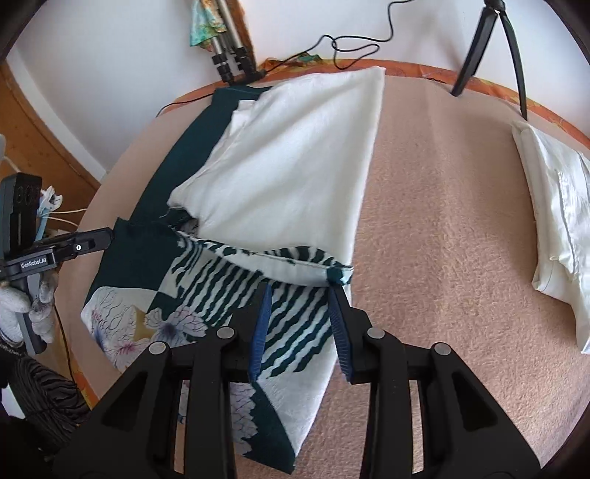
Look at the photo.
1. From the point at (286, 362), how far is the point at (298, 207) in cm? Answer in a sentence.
As the crow flies, the point at (286, 362) to the point at (298, 207) is 10.7 cm.
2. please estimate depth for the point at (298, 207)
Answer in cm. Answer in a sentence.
The point at (298, 207) appears at a camera distance of 16.7 cm.
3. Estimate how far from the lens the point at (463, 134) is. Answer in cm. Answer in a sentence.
The distance from the camera to the point at (463, 134) is 17.0 cm.
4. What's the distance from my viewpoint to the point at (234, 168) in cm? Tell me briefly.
The point at (234, 168) sits 18.7 cm from the camera.
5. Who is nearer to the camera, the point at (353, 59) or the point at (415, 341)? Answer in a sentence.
Weighing the point at (353, 59) against the point at (415, 341) for camera distance, the nearer is the point at (415, 341).
